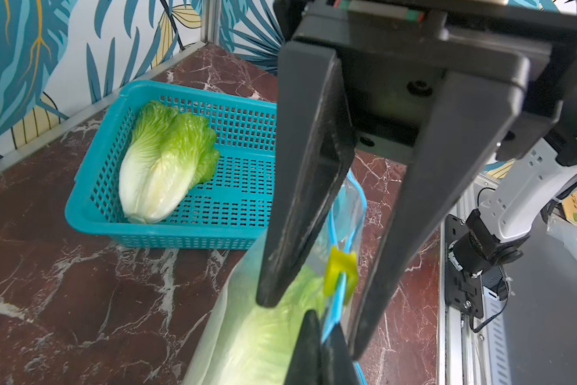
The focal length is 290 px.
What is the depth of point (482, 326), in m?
0.51
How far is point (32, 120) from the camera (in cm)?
48.6
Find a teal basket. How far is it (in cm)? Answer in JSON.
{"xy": [219, 218], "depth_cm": 49.1}
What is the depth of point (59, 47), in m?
0.48
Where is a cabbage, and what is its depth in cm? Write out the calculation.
Location: (172, 156)
Endpoints: (125, 155), (205, 181)
Apparent size = sqrt((205 - 125)^2 + (181 - 155)^2) = 84 px
Actual size: about 12.4 cm
Distance from the camera = focal length * actual size / apparent size = 290 * 12.4 / 84 = 42.8 cm
